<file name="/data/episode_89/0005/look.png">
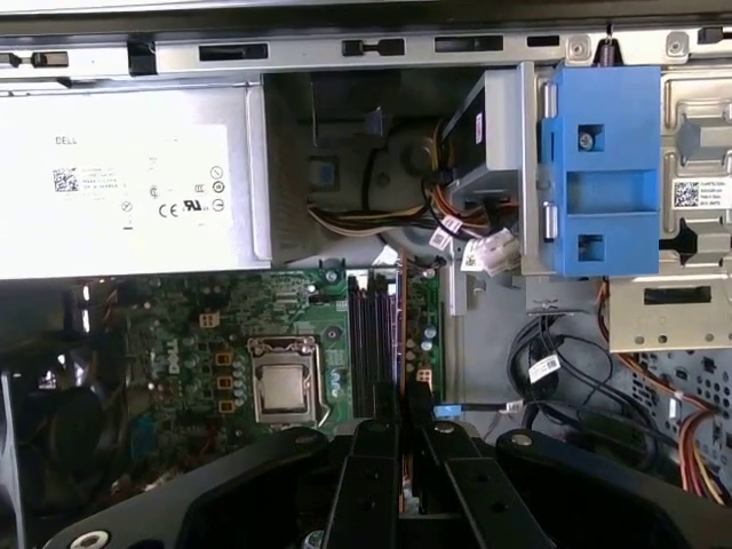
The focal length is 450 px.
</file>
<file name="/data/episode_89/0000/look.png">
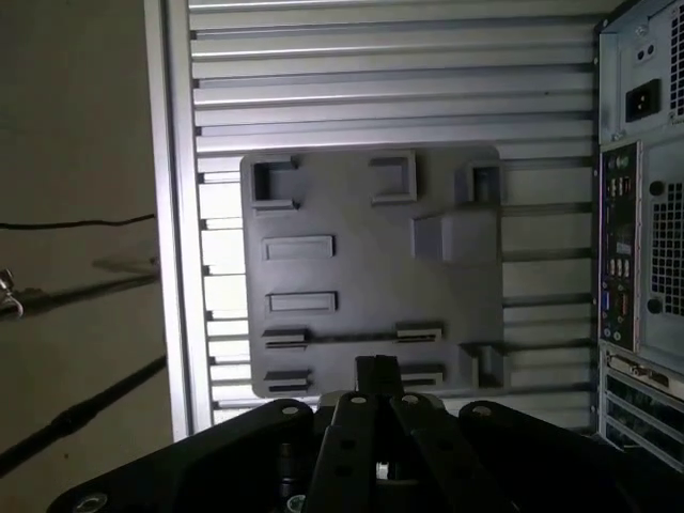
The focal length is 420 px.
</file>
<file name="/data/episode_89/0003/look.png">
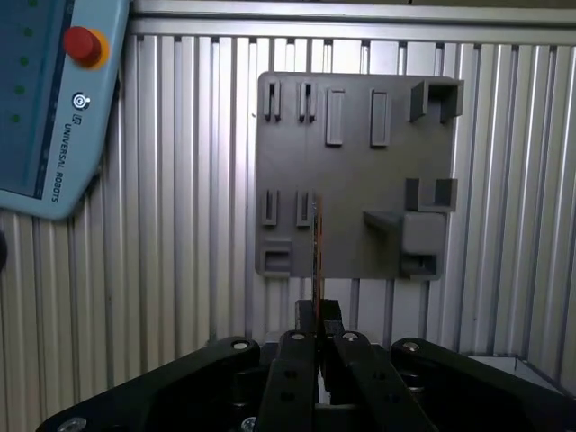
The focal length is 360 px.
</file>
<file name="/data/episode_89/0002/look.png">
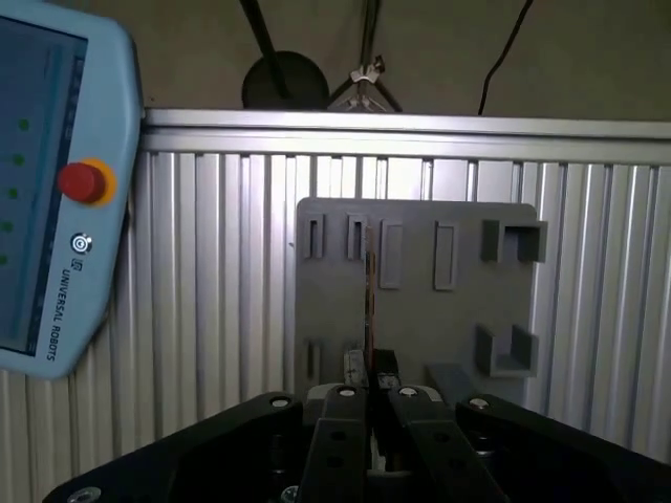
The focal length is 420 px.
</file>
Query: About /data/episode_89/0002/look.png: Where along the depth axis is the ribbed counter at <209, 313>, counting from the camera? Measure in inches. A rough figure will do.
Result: 15 inches
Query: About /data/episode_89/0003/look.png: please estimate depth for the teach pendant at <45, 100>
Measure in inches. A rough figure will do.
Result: 14 inches
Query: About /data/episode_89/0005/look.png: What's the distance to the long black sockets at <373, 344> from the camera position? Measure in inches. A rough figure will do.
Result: 13 inches
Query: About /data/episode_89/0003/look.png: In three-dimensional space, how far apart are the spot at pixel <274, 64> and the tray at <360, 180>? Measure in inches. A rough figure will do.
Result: 6 inches
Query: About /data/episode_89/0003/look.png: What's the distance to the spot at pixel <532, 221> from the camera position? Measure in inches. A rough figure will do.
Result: 15 inches
